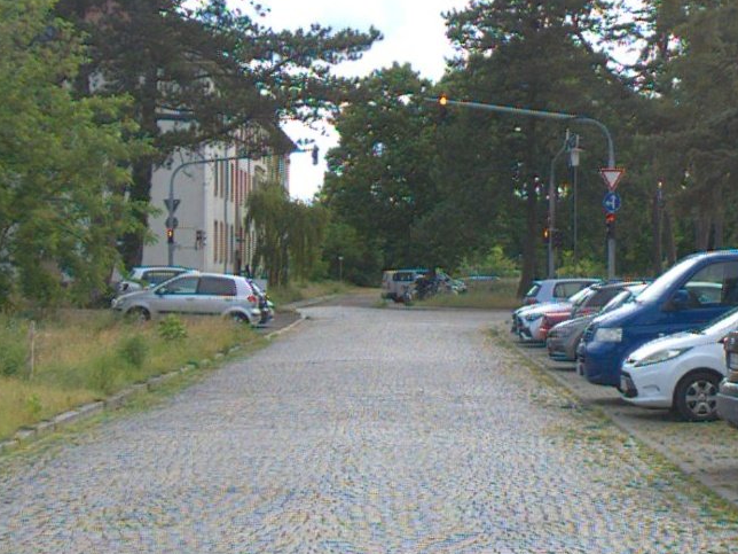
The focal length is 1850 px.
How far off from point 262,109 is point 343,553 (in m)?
54.2

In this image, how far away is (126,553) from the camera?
34.3 ft

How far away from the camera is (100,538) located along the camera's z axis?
11039mm

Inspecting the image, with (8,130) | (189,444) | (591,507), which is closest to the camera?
(591,507)

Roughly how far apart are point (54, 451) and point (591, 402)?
921 cm

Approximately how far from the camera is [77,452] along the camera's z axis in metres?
16.9

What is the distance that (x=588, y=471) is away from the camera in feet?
49.8

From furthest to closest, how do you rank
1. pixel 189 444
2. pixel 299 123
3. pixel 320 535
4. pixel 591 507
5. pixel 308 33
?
pixel 308 33, pixel 299 123, pixel 189 444, pixel 591 507, pixel 320 535

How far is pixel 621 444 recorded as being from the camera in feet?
60.9

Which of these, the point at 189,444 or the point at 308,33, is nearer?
the point at 189,444

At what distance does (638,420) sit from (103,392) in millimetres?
6745

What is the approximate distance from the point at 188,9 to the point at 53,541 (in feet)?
201

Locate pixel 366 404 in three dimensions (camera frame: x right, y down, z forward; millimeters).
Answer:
(-28, 1475, 22455)

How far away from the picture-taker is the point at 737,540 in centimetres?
1148

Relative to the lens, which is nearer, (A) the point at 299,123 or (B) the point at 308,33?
(A) the point at 299,123

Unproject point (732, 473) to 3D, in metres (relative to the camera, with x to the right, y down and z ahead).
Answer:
(3.02, 1.56, 15.29)

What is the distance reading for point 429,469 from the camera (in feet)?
48.4

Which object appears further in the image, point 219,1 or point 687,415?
point 219,1

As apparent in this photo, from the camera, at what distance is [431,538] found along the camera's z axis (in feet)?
35.9

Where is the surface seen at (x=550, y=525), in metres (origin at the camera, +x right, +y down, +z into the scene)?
(1.14, 1.49, 11.59)

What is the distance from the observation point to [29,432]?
60.2 ft

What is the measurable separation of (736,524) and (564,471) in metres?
2.74

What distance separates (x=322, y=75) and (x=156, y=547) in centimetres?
5758
